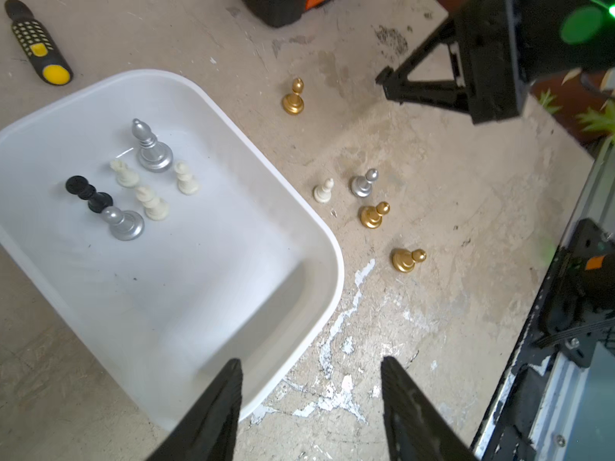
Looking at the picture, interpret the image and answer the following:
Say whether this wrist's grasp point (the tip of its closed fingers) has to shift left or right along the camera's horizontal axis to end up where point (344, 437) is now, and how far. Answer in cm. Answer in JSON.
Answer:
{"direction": "right", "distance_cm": 3.1}

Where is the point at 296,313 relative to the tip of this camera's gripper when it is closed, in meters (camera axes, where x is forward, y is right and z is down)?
(0.147, -0.013, 0.023)

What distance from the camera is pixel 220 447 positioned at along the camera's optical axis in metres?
0.078

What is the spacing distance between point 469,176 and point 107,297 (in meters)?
0.426

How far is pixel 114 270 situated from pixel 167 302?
0.165ft

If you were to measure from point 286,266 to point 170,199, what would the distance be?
0.127 metres

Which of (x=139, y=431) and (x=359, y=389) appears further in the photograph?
(x=359, y=389)

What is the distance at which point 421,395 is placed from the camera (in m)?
0.074

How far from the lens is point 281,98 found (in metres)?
0.317

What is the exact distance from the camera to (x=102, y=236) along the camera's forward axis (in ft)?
0.758

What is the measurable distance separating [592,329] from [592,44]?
1.101 ft

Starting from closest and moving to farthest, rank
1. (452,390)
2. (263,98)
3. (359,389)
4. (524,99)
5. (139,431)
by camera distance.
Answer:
(524,99) → (139,431) → (359,389) → (452,390) → (263,98)

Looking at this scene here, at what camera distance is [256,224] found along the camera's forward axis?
26.4 centimetres

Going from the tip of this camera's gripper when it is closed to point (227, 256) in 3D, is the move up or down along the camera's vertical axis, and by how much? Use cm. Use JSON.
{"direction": "up", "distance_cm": 2.6}

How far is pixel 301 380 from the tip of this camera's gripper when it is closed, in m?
0.162

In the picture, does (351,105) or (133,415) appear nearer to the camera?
(133,415)

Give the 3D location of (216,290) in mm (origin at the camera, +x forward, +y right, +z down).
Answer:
(239, -83, 51)

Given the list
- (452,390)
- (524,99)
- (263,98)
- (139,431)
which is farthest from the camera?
(263,98)

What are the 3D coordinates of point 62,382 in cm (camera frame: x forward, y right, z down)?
(20.1, -18.4, 10.7)

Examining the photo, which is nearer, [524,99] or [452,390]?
[524,99]

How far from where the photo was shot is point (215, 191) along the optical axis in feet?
0.867

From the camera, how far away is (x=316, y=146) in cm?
30.9

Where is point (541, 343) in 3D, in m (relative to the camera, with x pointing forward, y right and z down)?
(0.303, 0.281, 0.126)

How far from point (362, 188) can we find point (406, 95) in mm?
99

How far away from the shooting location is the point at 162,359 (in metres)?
0.204

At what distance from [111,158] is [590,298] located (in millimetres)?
561

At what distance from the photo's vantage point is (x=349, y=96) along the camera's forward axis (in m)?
0.342
